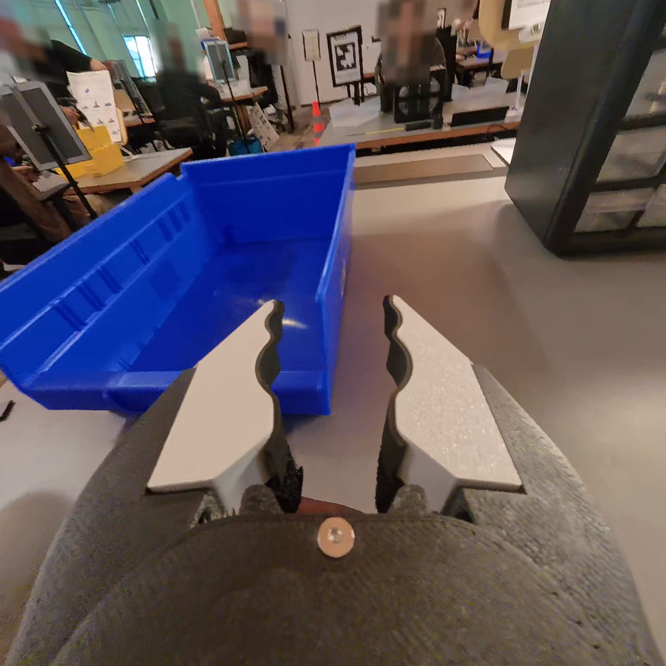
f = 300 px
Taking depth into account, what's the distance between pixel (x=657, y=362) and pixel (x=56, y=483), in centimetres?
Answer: roughly 41.3 cm
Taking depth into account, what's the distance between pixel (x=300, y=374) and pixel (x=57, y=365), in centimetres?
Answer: roughly 18.1 cm
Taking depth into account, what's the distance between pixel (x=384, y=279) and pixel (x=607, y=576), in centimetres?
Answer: roughly 28.6 cm
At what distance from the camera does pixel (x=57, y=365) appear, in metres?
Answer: roughly 0.213 m
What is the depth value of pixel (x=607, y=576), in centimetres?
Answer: roughly 4.8 cm
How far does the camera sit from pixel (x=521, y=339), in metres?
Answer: roughly 0.235 m
